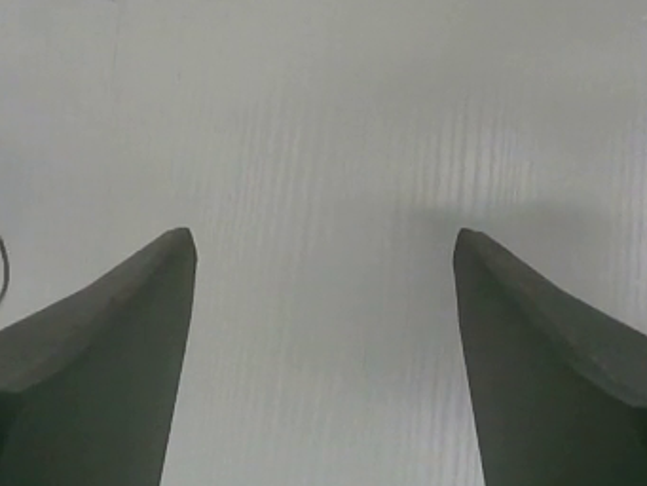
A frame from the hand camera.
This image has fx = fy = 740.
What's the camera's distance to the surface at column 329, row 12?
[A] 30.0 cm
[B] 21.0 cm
A
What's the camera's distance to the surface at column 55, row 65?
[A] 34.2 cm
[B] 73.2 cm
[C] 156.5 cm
A
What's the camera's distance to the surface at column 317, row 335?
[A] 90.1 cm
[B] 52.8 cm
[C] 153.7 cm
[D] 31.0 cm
D
